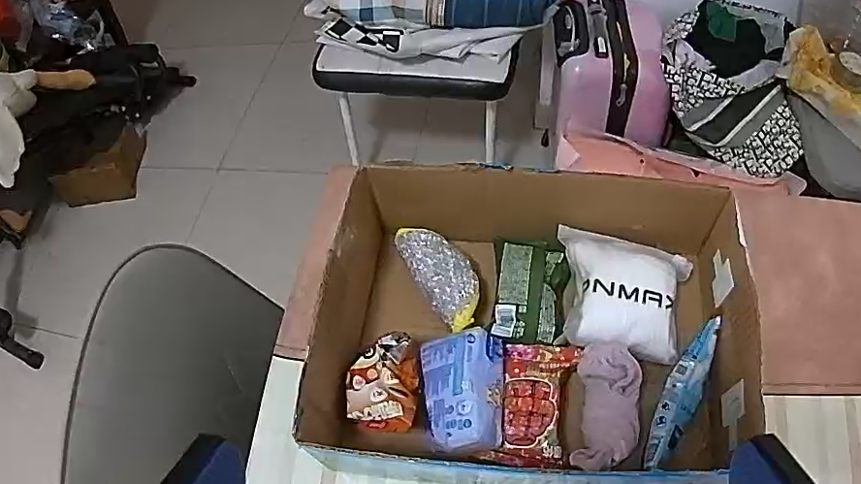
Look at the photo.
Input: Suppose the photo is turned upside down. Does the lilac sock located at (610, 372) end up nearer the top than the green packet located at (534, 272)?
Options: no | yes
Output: yes
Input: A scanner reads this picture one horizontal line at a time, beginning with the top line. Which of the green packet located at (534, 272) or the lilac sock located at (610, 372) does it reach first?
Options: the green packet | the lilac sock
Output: the green packet
